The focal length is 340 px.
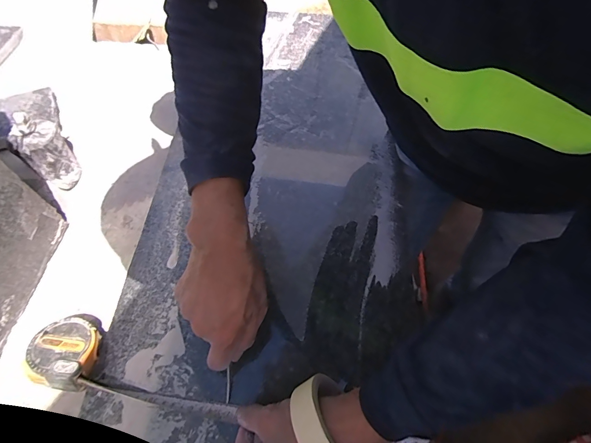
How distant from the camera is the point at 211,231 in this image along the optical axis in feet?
1.05

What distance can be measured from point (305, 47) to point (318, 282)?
0.52m

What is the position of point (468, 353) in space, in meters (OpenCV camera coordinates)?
(0.117, 0.089, 0.231)

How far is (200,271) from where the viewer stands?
0.33m

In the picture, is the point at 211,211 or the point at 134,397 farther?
the point at 134,397

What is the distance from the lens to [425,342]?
0.27 metres

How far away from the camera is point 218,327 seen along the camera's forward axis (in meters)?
0.33

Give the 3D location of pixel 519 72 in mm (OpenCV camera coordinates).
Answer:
(119, -79, 182)

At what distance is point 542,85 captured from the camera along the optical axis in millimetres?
179

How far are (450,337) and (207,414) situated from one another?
26.7 centimetres

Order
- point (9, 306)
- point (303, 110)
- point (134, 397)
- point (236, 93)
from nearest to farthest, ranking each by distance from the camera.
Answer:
1. point (236, 93)
2. point (134, 397)
3. point (9, 306)
4. point (303, 110)

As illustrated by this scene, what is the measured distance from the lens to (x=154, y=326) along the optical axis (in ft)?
1.35

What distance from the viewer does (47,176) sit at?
1.673 ft

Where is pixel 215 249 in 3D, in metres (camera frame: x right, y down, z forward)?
(-0.075, 0.027, 0.321)

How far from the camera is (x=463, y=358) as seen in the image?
23.2 centimetres

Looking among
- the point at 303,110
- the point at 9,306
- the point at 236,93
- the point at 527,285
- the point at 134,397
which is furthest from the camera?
the point at 303,110

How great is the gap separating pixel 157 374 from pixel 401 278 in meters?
0.32

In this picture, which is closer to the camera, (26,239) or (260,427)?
(260,427)

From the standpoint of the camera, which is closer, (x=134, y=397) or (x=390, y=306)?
(x=134, y=397)

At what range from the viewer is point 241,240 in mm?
322

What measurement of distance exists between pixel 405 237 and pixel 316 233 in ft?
0.41

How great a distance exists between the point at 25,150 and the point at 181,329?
346mm

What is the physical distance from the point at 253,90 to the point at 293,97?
33.4 centimetres
